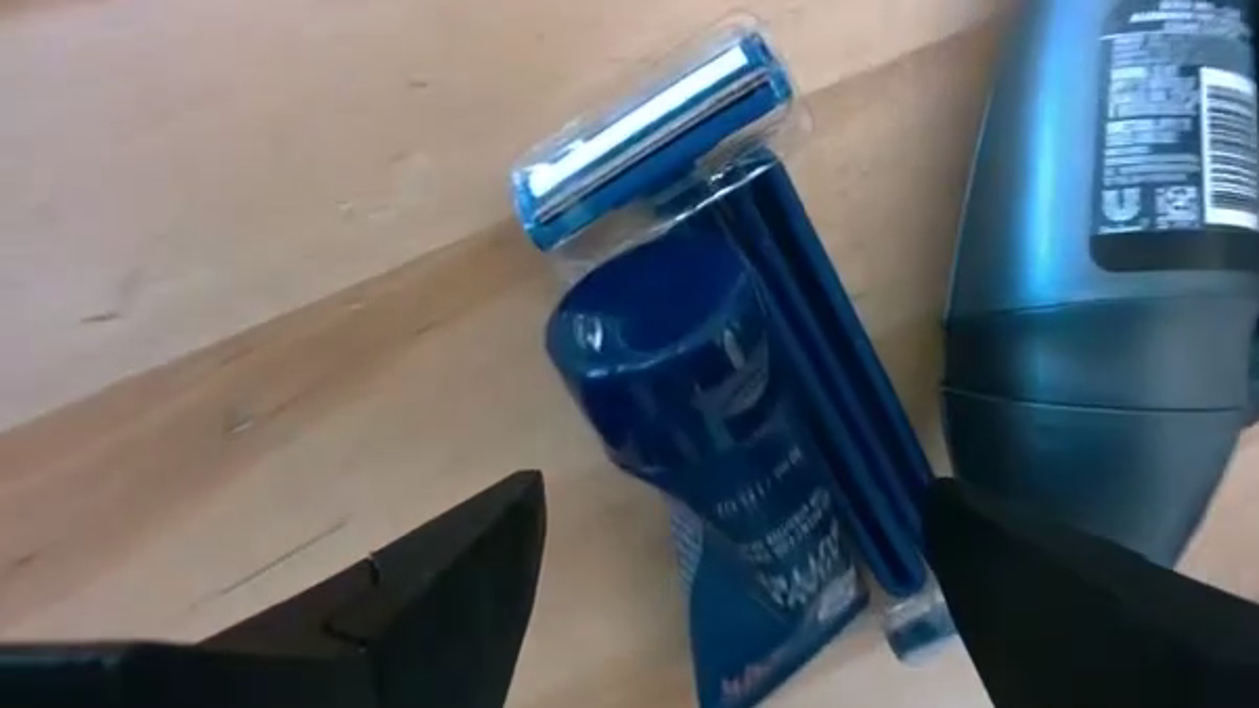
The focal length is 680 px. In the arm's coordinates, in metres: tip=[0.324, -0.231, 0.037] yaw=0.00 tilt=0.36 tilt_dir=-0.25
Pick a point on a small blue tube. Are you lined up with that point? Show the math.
Small blue tube: pixel (713, 461)
Going straight down, the gripper lands at: (738, 502)
Offset right in the image: about -0.009 m
Offset up in the image: about 0.017 m
Image right, in the arm's axes = (cos(yaw), sin(yaw)) = (cos(0.00), sin(0.00)) = (1.000, 0.000)
Image up, in the arm's axes = (-sin(yaw), cos(yaw)) = (0.000, 1.000)
Move = offset right * image right + offset up * image up = -0.009 * (1.000, 0.000) + 0.017 * (0.000, 1.000) = (-0.009, 0.017) m
New position = tip + move = (0.324, -0.231) + (-0.009, 0.017) = (0.315, -0.214) m
Distance to move = sqrt((-0.009)^2 + 0.017^2) = 0.019 m
Lined up (within 0.02 m)? 0.019 < 0.02, so yes
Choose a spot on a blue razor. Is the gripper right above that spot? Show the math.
Blue razor: pixel (838, 399)
Going straight down, the gripper lands at: (738, 502)
Offset right in the image: about 0.022 m
Offset up in the image: about 0.012 m
Image right, in the arm's axes = (cos(yaw), sin(yaw)) = (cos(0.00), sin(0.00)) = (1.000, 0.000)
Image up, in the arm's axes = (-sin(yaw), cos(yaw)) = (0.000, 1.000)
Move = offset right * image right + offset up * image up = 0.022 * (1.000, 0.000) + 0.012 * (0.000, 1.000) = (0.022, 0.012) m
New position = tip + move = (0.324, -0.231) + (0.022, 0.012) = (0.346, -0.219) m
Distance to move = sqrt(0.022^2 + 0.012^2) = 0.025 m
Lined up (within 0.02 m)? 0.025 >= 0.02, so no
